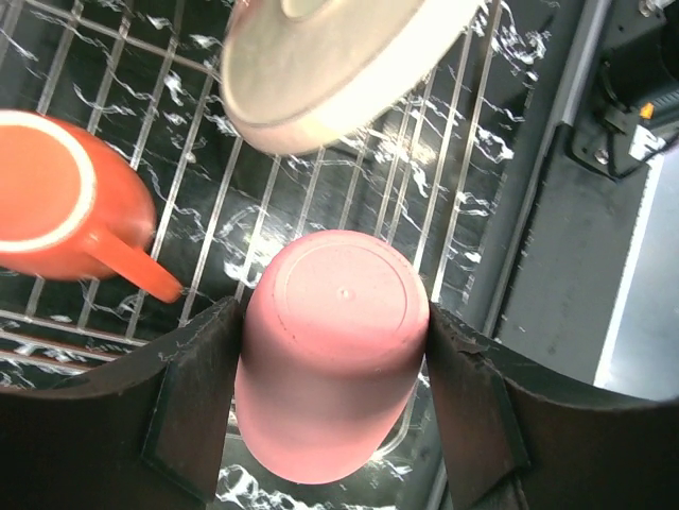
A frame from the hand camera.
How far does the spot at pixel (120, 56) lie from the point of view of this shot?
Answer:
Roughly 0.297 metres
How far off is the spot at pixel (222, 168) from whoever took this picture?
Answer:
Roughly 0.314 metres
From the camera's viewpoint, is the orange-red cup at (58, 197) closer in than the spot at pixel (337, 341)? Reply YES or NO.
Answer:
NO
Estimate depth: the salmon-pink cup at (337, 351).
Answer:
Roughly 0.111 metres
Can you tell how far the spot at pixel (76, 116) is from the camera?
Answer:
Roughly 0.288 metres
